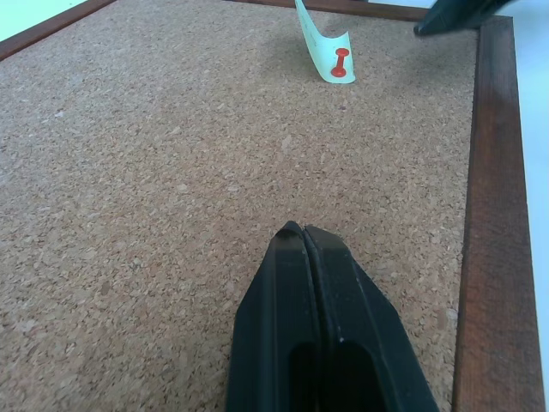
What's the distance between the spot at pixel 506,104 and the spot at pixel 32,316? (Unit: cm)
19.8 centimetres
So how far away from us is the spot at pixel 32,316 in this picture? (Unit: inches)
3.7 inches
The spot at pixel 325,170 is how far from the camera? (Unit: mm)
128 millimetres
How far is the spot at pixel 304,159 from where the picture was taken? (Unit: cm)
13.3 centimetres
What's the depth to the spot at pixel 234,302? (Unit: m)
0.095 metres
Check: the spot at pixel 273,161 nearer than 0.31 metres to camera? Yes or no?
yes
